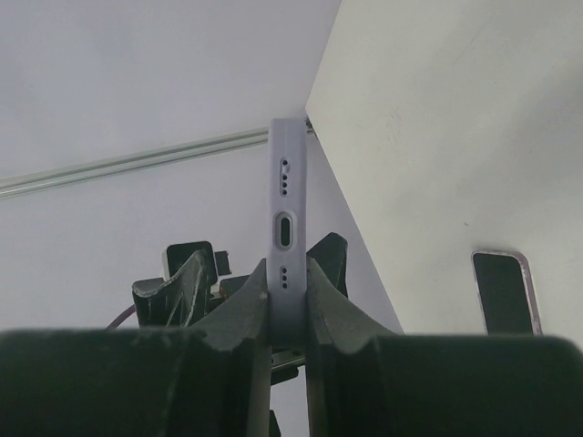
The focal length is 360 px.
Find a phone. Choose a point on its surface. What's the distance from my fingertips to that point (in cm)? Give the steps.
Where the fingertips would meet: pixel (289, 264), depth ≈ 14.9 cm
Phone: pixel (286, 138), depth ≈ 11.1 cm
Ahead = object depth − fingertip depth = 11.1 − 14.9 = -3.8 cm
Right of the fingertips ≈ 0.0 cm
Down from the fingertips ≈ -4.4 cm
Straight-line distance = √(ahead² + right² + down²) = √((-3.8)² + 0.0² + (-4.4)²) = 5.8 cm
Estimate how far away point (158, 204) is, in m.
0.784
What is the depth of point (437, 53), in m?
0.441
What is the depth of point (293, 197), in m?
0.111
